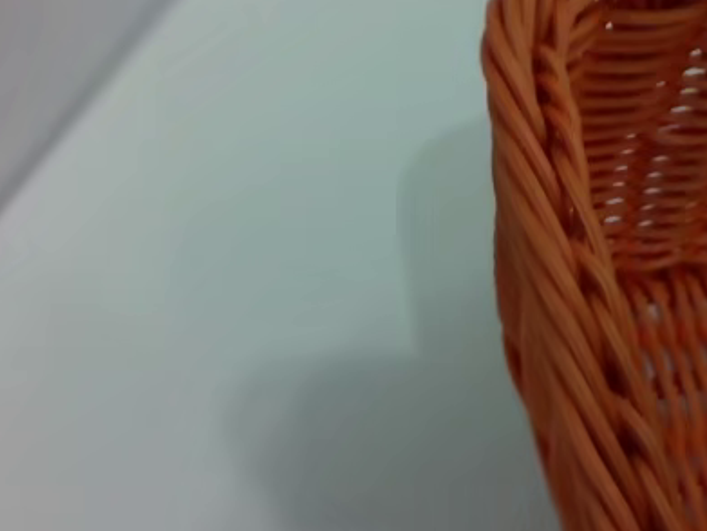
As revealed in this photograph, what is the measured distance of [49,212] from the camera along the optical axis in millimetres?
403

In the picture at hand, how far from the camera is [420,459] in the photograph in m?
0.34

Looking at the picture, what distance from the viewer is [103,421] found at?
0.37 meters

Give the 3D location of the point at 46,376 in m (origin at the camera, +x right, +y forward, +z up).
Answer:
(-0.103, 0.377, -0.037)

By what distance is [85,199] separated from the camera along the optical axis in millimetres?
404

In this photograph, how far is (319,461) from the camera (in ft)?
1.15

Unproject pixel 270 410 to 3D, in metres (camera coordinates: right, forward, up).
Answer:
(-0.027, 0.360, -0.047)

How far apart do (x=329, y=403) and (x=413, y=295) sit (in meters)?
0.04

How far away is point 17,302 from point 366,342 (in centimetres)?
12.5

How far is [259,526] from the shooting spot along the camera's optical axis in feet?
1.14

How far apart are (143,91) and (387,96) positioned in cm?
9.3

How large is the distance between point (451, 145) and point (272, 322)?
3.38 inches

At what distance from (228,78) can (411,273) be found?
0.11 meters

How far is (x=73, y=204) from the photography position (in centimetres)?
40.4

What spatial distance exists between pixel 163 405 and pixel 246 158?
0.09 m

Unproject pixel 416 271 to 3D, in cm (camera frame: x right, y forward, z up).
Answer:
(2.1, 36.3, -0.2)

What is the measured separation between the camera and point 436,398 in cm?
34.7

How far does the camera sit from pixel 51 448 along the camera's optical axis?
1.206 feet
